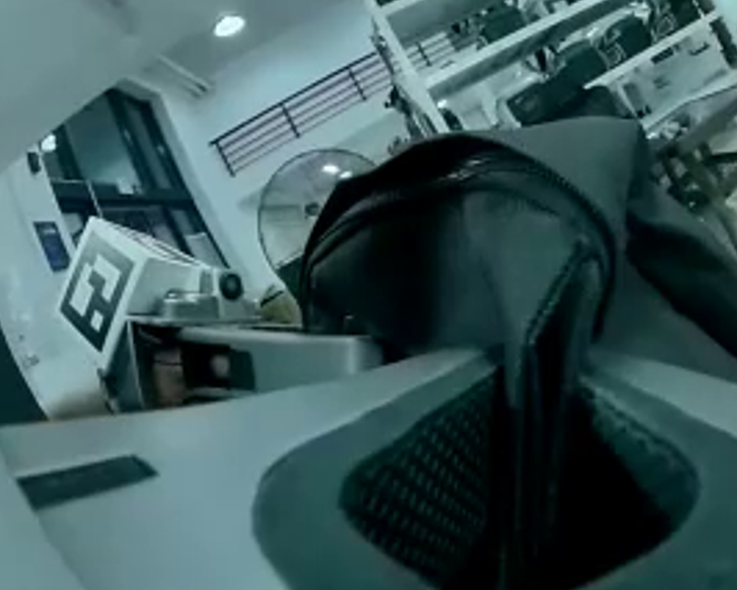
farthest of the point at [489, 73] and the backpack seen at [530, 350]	The point at [489, 73]
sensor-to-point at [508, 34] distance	1.9 meters
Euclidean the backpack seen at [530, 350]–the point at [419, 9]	2.3 meters
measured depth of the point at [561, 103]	1.8 meters
